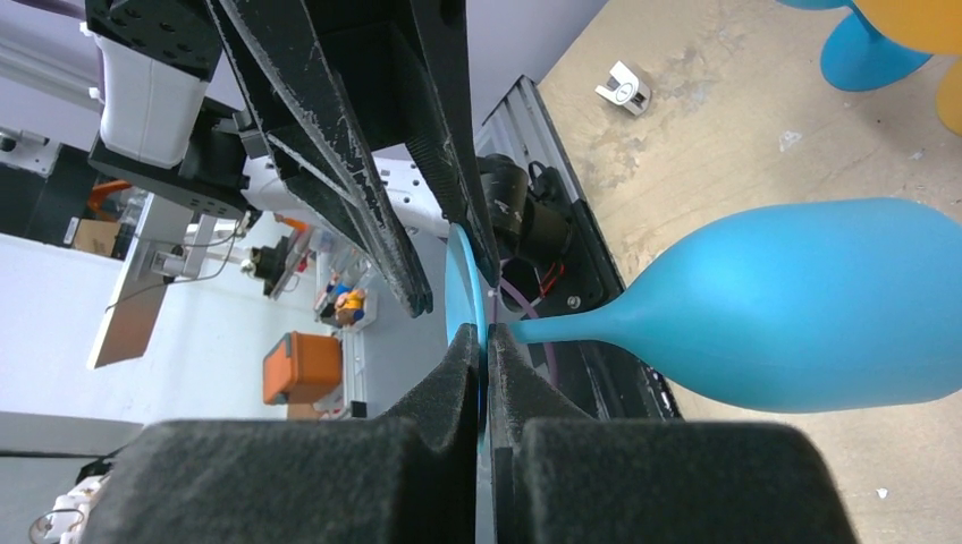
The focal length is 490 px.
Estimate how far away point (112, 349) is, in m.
1.005
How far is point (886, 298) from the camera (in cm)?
14.8
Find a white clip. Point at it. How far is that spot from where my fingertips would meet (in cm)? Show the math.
Where the fingertips would meet: pixel (484, 330), depth ≈ 15.0 cm
White clip: pixel (623, 91), depth ≈ 50.7 cm
Forward = object depth - fingertip depth = 50.7 - 15.0 = 35.7 cm
Right of the fingertips ≈ 13.9 cm
Down from the fingertips ≈ -21.0 cm
Straight-line distance = √(forward² + right² + down²) = √(35.7² + 13.9² + (-21.0)²) = 43.7 cm
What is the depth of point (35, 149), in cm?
87.6
